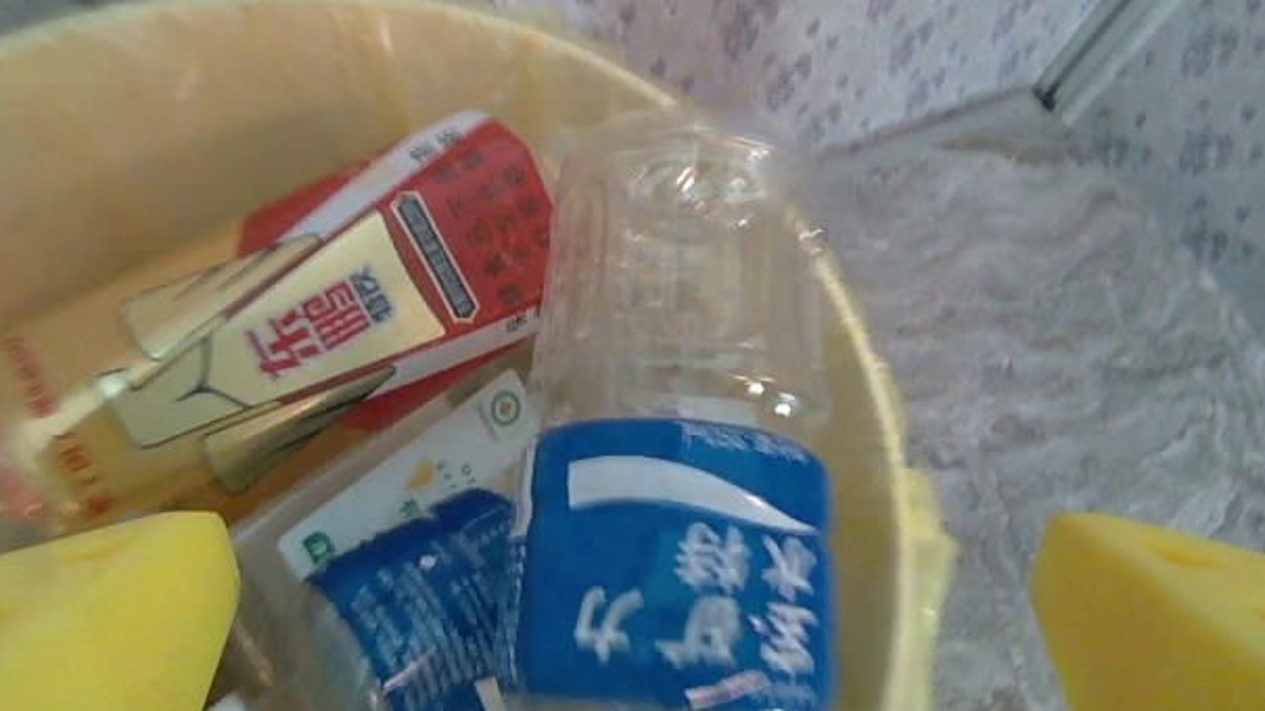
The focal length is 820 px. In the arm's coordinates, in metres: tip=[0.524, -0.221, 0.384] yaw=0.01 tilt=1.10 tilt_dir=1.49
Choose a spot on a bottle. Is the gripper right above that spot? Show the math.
Bottle: pixel (668, 626)
Going straight down, the gripper lands at: (580, 644)
Gap right in the picture ≈ 0.013 m
Gap up in the picture ≈ 0.003 m
Picture right, in the arm's axes = (cos(yaw), sin(yaw)) = (cos(0.01), sin(0.01)) = (1.000, 0.010)
Picture up, in the arm's axes = (-sin(yaw), cos(yaw)) = (-0.010, 1.000)
Move = gap right · picture right + gap up · picture up = 0.013 · (1.000, 0.010) + 0.003 · (-0.010, 1.000) = (0.013, 0.003) m
Target = tip + move = (0.524, -0.221) + (0.013, 0.003) = (0.537, -0.218) m
Distance to move = √(0.013² + 0.003²) = 0.013 m
Lined up (within 0.02 m)? 0.013 < 0.02, so yes
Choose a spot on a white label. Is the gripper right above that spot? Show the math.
White label: pixel (469, 448)
Going straight down, the gripper lands at: (580, 644)
Gap right in the picture ≈ -0.024 m
Gap up in the picture ≈ 0.072 m
Picture right, in the arm's axes = (cos(yaw), sin(yaw)) = (cos(0.01), sin(0.01)) = (1.000, 0.010)
Picture up, in the arm's axes = (-sin(yaw), cos(yaw)) = (-0.010, 1.000)
Move = gap right · picture right + gap up · picture up = -0.024 · (1.000, 0.010) + 0.072 · (-0.010, 1.000) = (-0.025, 0.072) m
Target = tip + move = (0.524, -0.221) + (-0.025, 0.072) = (0.499, -0.149) m
Distance to move = √((-0.025)² + 0.072²) = 0.076 m
Lined up (within 0.02 m)? 0.076 ≥ 0.02, so no
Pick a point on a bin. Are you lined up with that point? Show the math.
Bin: pixel (105, 134)
Going straight down, the gripper lands at: (580, 644)
Gap right in the picture ≈ -0.139 m
Gap up in the picture ≈ 0.140 m
Picture right, in the arm's axes = (cos(yaw), sin(yaw)) = (cos(0.01), sin(0.01)) = (1.000, 0.010)
Picture up, in the arm's axes = (-sin(yaw), cos(yaw)) = (-0.010, 1.000)
Move = gap right · picture right + gap up · picture up = -0.139 · (1.000, 0.010) + 0.140 · (-0.010, 1.000) = (-0.140, 0.139) m
Target = tip + move = (0.524, -0.221) + (-0.140, 0.139) = (0.384, -0.082) m
Distance to move = √((-0.140)² + 0.139²) = 0.197 m
Lined up (within 0.02 m)? 0.197 ≥ 0.02, so no
